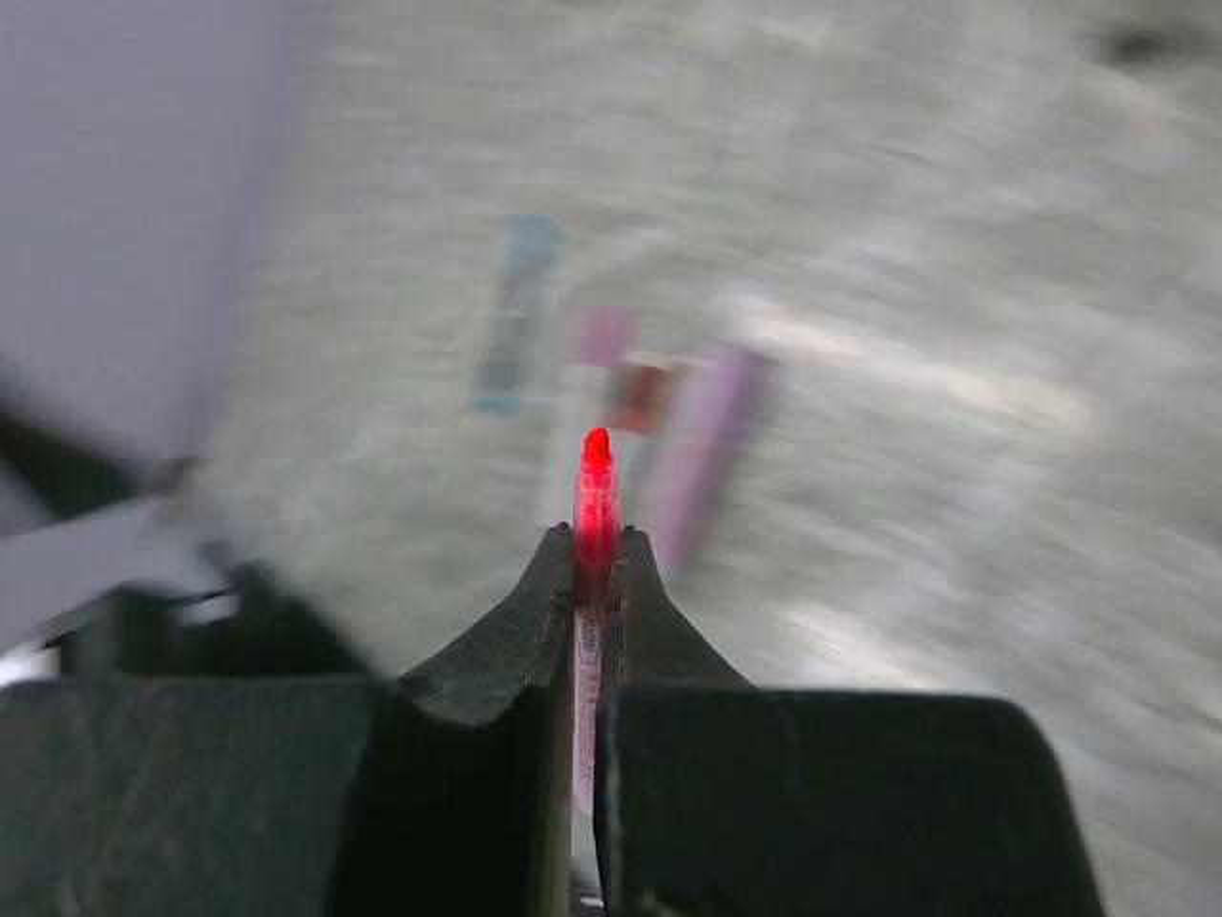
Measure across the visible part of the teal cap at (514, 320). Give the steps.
True span ≈ 12.0 cm
Endpoints: (493, 411), (539, 216)
Span in pixels = √((539 − 493)² + (411 − 216)²) = 200 px
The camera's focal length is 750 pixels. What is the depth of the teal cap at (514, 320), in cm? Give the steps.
Depth = focal length × true span / span in pixels = 750 × 12.0 / 200 = 45.0 cm
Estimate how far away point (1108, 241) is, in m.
0.258
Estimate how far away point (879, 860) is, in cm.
3.0
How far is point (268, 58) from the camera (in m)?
0.664
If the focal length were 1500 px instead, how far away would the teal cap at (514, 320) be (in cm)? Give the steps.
Depth = focal length × true span / span in pixels = 1500 × 12.0 / 200 = 90.0 cm
